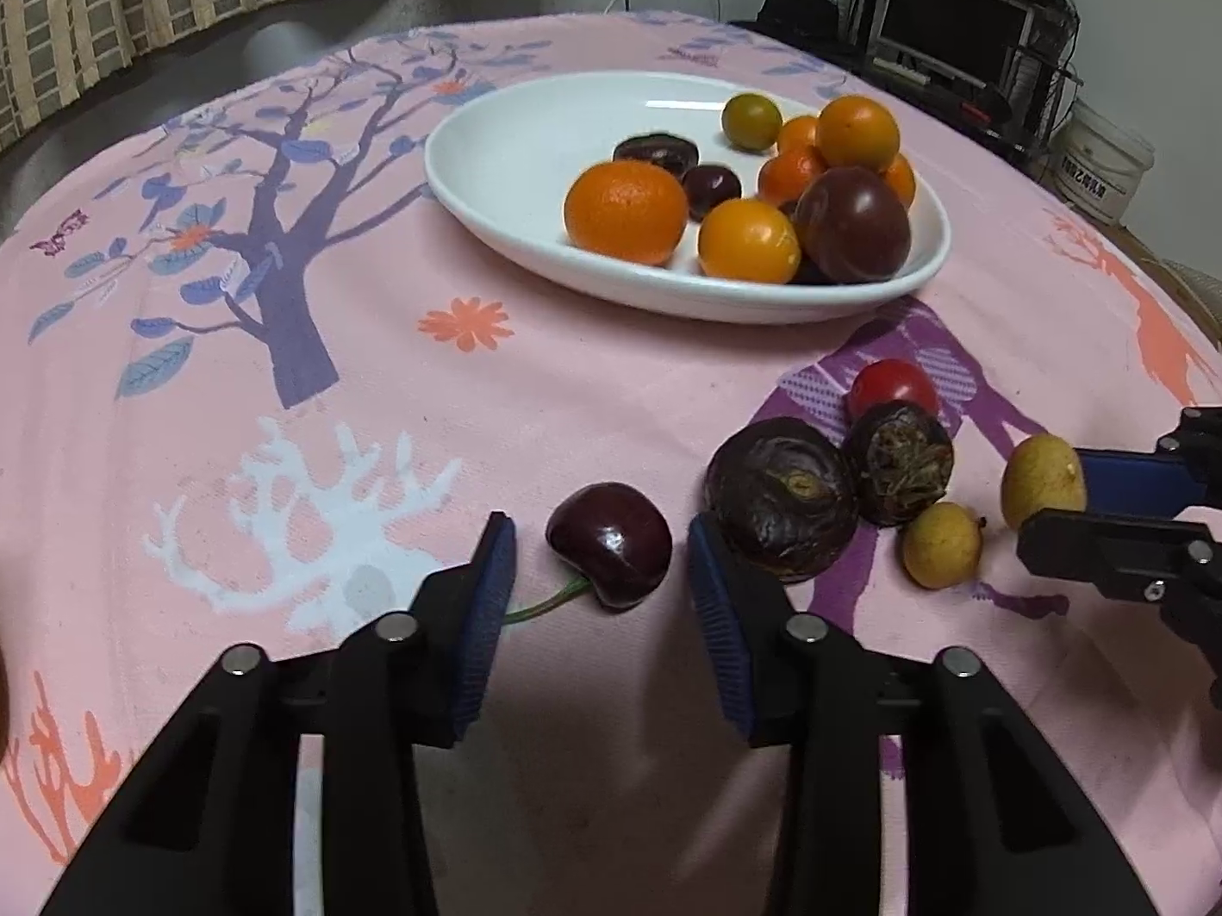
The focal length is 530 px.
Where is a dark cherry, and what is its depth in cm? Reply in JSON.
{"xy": [608, 532], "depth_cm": 11.4}
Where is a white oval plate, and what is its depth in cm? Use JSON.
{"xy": [503, 162], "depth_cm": 25.3}
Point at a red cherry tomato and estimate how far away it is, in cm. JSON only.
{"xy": [891, 380], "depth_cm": 14.5}
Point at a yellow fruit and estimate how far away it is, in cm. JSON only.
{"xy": [939, 547], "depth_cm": 11.4}
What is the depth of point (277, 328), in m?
0.179
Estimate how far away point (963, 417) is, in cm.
16.7
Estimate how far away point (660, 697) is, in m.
0.108
